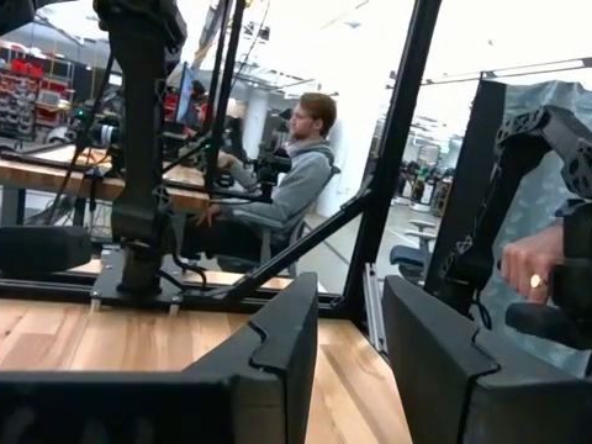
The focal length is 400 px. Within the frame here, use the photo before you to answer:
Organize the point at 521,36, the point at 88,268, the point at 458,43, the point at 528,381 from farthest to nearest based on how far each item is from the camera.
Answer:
the point at 458,43 → the point at 521,36 → the point at 88,268 → the point at 528,381

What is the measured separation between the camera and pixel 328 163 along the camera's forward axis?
2.053 m

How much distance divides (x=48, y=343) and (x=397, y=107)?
588 millimetres

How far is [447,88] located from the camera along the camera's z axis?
432.4 cm

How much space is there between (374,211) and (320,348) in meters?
0.244

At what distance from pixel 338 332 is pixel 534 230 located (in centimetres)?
203.1

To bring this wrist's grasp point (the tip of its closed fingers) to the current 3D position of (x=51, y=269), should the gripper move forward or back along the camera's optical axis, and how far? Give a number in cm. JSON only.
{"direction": "forward", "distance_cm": 15.7}

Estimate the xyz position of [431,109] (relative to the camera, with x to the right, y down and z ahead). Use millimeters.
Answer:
(1521, -1268, 4396)

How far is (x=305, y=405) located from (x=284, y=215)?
1806 millimetres

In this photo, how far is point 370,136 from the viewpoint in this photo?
4.822 metres

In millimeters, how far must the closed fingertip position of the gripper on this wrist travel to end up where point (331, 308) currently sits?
623

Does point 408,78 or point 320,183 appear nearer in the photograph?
point 408,78

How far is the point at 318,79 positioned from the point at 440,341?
5.042 metres

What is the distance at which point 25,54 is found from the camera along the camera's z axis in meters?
4.767

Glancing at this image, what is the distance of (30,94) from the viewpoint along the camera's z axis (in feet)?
15.852

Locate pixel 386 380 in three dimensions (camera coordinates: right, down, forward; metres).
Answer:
(0.128, 0.222, 0.549)

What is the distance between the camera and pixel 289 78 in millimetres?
4846

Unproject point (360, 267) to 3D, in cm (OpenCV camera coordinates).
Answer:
(11.6, 8.0, 70.6)

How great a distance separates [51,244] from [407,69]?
22.17 inches

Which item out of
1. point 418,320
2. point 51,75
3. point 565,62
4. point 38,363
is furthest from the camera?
point 51,75

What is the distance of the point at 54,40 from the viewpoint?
187.62 inches

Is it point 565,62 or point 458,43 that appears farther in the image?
point 458,43

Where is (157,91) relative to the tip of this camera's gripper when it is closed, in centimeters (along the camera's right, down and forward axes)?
(-19.0, -18.3, 40.5)

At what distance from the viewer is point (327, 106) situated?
2.194 m

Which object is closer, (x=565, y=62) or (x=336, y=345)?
(x=336, y=345)

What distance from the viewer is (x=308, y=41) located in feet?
15.580

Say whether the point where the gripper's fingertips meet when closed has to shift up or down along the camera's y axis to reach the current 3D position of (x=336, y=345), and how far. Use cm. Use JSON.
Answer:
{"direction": "down", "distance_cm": 17.3}
